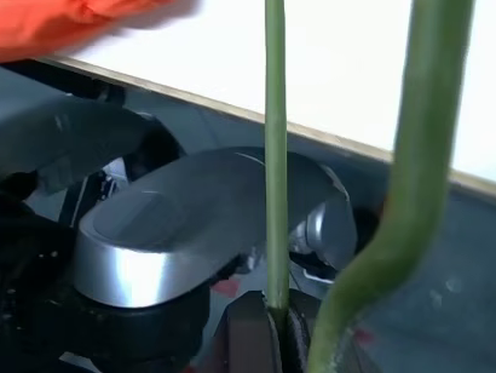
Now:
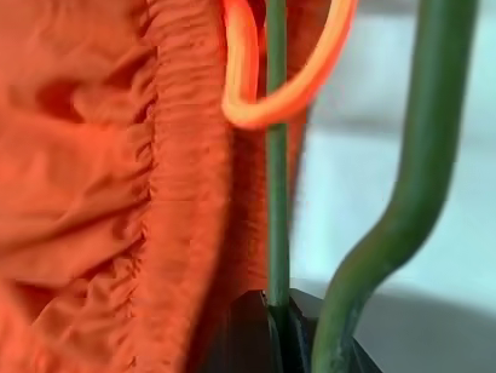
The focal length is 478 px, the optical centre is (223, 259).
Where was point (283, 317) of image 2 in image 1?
on the gripper
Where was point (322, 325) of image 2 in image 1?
on the gripper
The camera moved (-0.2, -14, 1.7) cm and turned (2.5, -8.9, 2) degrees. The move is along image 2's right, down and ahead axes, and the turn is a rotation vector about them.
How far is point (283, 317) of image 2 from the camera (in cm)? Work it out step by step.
Same point in image 1: it moves with the camera, so can't triangulate
Estimated depth ~ 8.1 cm
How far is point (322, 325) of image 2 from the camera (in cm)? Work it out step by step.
Same point in image 1: it moves with the camera, so can't triangulate
Estimated depth ~ 6.1 cm
